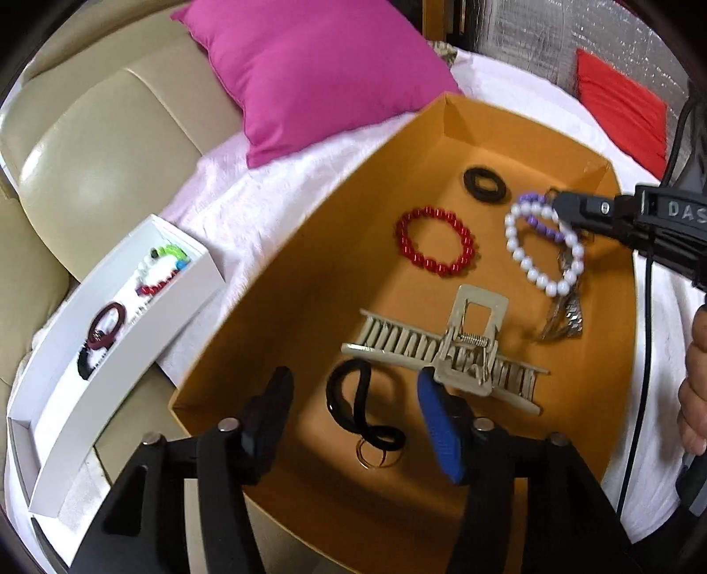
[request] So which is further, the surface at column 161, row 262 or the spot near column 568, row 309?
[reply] the surface at column 161, row 262
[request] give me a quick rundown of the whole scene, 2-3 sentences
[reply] An orange tray holds hair accessories and beaded bracelets, including a large beige claw clip, a red bracelet, a white one and some black hair ties. A smaller white box with more bands and beads sits to the left on a beige seat, with pink and red cushions behind. Open gripper jaws are at the bottom, and a second tool with a hand beside it reaches in from the right.
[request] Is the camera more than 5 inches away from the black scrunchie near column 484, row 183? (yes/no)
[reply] yes
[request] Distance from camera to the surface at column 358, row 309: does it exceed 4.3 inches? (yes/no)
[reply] yes
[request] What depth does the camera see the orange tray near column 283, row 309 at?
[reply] 6.2 inches
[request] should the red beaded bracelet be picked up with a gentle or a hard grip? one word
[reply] Gentle
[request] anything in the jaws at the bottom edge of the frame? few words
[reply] Nothing, the jaws are open
